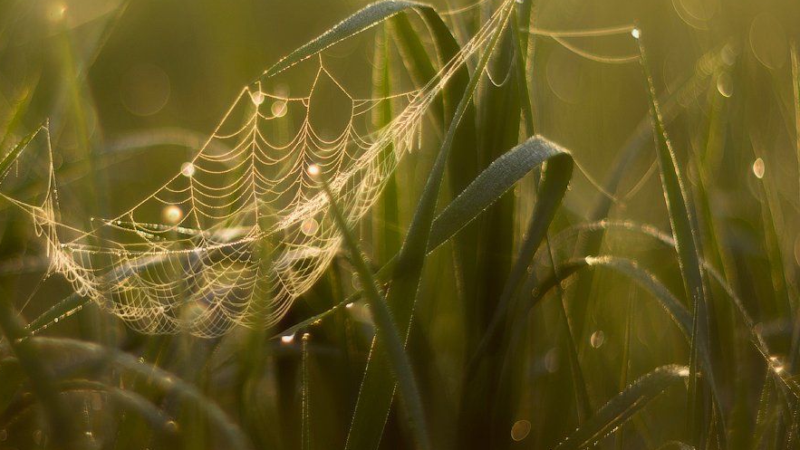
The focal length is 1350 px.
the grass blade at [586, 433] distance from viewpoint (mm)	316
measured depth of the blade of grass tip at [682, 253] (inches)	13
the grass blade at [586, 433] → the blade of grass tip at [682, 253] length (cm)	5
